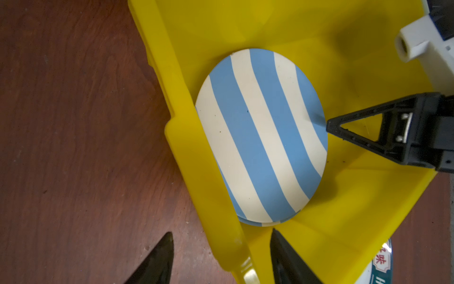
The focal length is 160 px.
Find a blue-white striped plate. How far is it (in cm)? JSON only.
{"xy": [259, 105], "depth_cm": 20.3}
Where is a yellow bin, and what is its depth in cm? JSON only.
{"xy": [334, 37], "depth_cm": 29.4}
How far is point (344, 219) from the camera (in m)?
0.179
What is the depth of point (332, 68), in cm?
28.6
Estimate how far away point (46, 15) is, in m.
0.144
